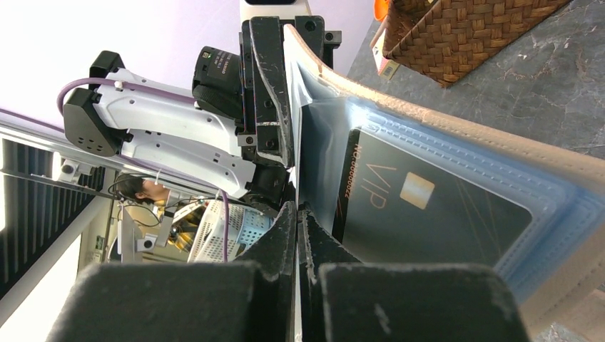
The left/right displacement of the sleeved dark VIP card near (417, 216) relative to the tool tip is 4 cm right.
